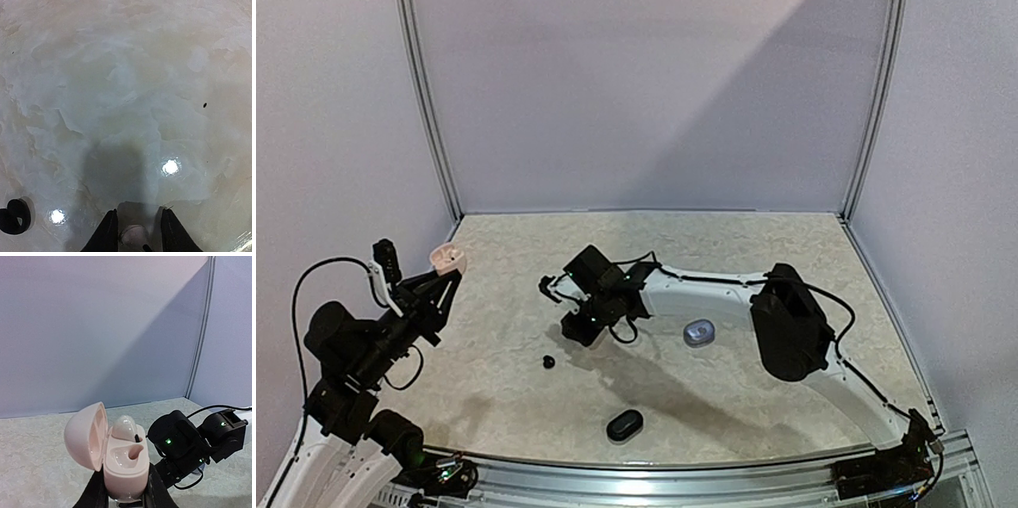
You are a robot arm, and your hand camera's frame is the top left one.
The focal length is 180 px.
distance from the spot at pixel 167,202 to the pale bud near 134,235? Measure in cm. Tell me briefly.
Somewhere around 2.7 cm.
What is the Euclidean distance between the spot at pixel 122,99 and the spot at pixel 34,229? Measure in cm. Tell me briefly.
Approximately 10.9 cm.
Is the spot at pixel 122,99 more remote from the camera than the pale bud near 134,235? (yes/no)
yes
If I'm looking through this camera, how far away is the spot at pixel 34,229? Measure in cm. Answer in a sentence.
Its depth is about 9.9 cm.
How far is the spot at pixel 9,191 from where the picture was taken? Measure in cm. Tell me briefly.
Around 10.7 cm.
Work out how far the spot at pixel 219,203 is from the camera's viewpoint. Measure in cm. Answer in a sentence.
It's 9.3 cm away.
